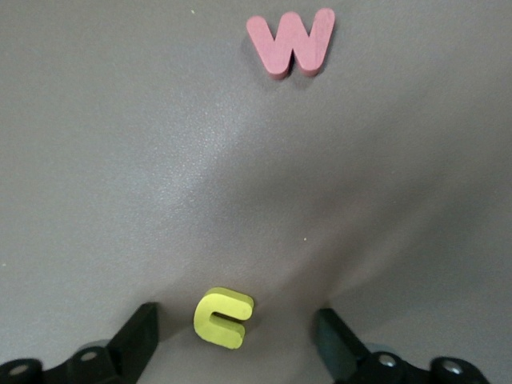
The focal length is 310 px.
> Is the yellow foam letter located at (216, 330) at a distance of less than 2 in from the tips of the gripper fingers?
Yep
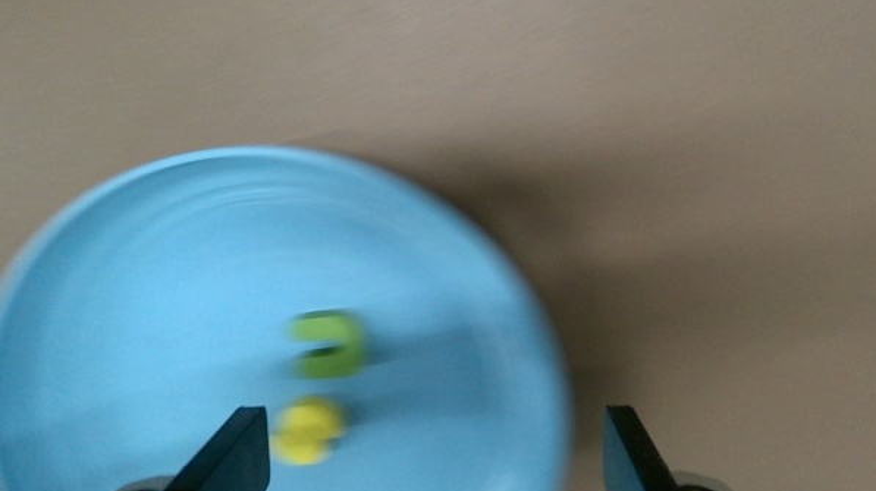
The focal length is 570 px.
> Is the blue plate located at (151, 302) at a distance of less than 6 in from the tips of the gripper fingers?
Yep
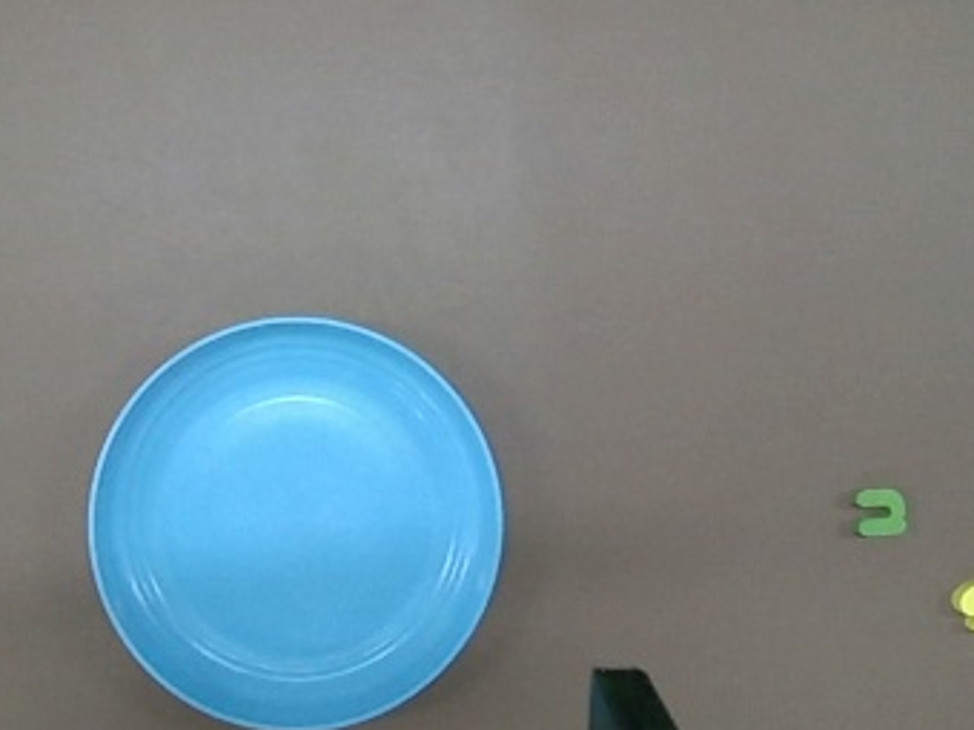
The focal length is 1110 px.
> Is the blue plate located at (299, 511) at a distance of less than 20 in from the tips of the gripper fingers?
Yep
